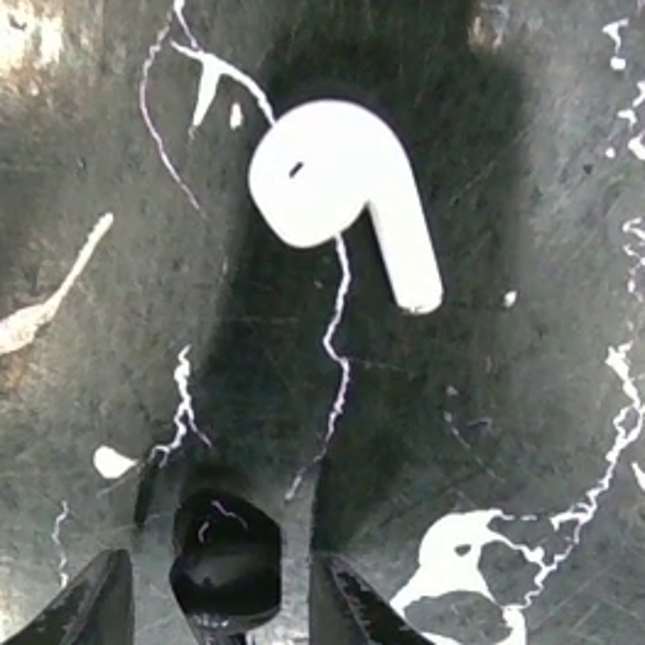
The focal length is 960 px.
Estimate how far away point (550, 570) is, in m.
0.152
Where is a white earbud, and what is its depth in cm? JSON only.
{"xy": [327, 163], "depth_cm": 11.3}
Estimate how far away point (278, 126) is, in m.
0.116
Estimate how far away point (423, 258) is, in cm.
12.4
